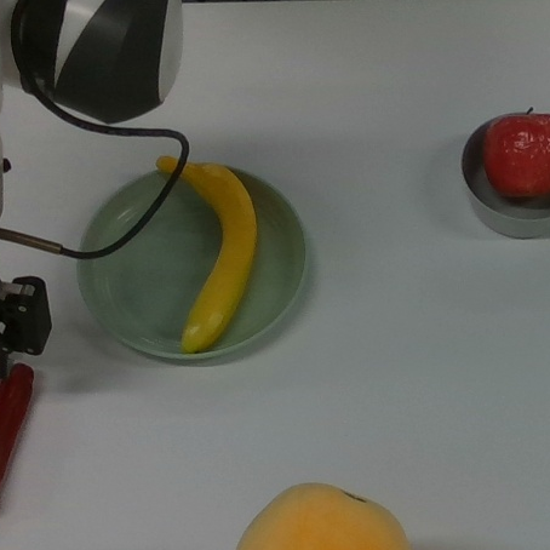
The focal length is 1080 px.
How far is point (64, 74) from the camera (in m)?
0.653
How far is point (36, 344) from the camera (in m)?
0.789
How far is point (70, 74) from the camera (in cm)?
65.1
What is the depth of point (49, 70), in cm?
65.2
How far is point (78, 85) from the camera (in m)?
0.656
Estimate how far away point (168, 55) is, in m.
0.665
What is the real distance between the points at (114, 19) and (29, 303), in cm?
21.9
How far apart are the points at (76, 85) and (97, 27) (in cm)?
3.9
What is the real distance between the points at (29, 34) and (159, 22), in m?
0.075
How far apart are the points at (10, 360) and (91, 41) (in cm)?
28.1
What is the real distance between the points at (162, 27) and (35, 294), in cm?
22.0
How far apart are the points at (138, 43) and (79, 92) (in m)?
0.051
